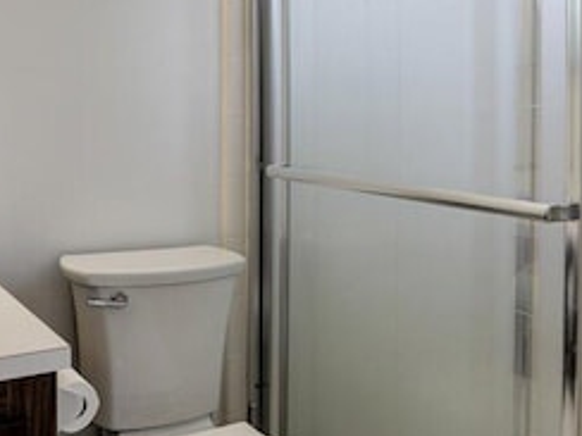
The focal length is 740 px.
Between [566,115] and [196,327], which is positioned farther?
[196,327]

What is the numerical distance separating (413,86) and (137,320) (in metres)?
0.80

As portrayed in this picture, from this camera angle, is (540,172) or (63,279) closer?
(540,172)

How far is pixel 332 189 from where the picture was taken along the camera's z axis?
6.20ft

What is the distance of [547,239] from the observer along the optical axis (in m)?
1.43

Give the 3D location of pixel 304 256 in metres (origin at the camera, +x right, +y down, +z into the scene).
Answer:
(0.02, 0.09, 2.02)

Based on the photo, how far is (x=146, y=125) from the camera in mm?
1887

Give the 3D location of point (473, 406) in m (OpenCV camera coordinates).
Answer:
(0.34, 0.36, 1.63)

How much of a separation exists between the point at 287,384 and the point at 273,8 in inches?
40.2

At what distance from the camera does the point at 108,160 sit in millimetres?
1827

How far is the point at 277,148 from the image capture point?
2037mm

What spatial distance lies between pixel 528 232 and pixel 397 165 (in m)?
0.33

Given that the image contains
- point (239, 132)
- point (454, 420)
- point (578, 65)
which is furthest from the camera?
point (239, 132)

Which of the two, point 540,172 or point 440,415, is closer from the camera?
point 540,172

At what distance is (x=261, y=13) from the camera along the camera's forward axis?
2.02 meters

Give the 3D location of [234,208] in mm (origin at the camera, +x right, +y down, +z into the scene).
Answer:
(-161, -30, 2075)

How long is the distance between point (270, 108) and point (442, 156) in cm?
59

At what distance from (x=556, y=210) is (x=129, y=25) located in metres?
1.06

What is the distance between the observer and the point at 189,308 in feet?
5.89

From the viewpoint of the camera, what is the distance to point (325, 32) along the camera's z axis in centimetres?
186

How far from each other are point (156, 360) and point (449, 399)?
63 centimetres

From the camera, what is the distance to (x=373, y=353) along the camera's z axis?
1870 millimetres

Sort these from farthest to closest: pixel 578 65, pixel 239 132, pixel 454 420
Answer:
pixel 239 132
pixel 454 420
pixel 578 65
